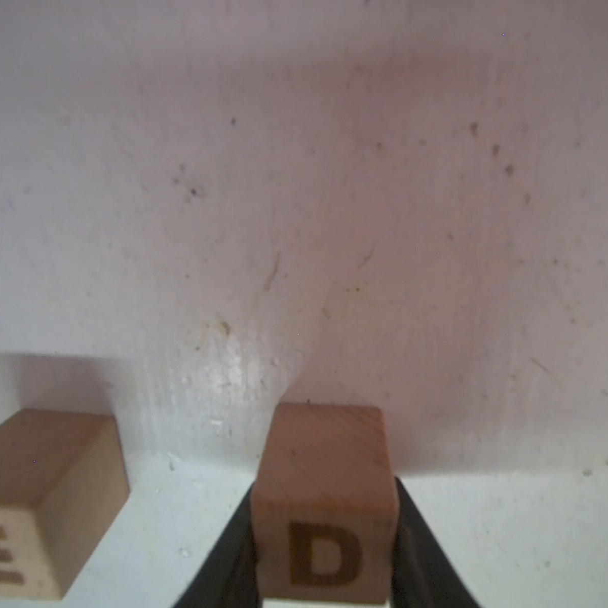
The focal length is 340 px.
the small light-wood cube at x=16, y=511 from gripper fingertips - 2.9in
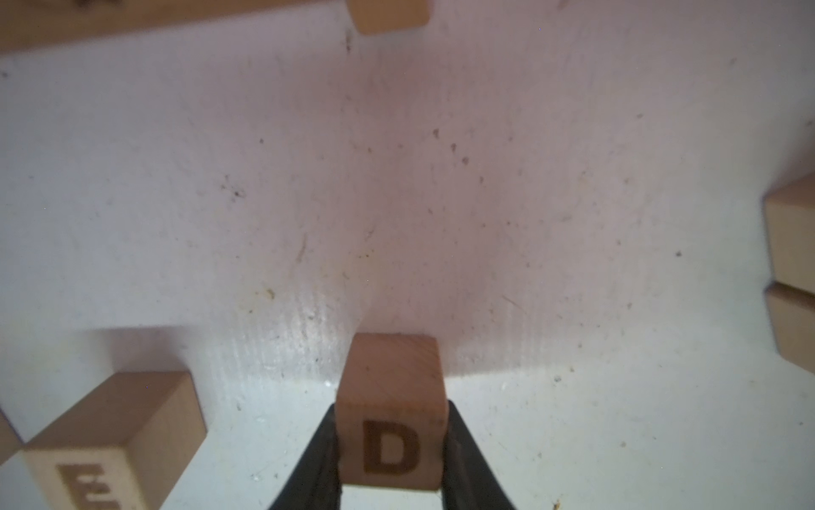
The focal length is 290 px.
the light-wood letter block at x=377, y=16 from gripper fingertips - 4.2in
